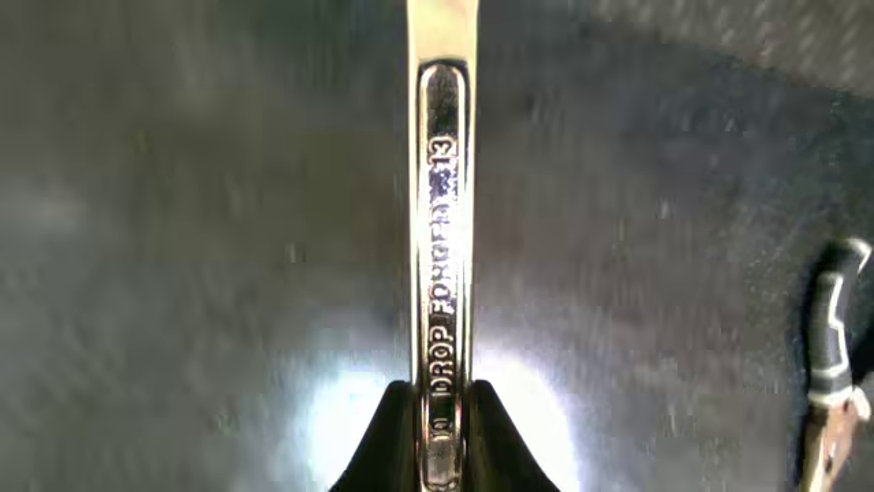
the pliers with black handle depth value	265 mm
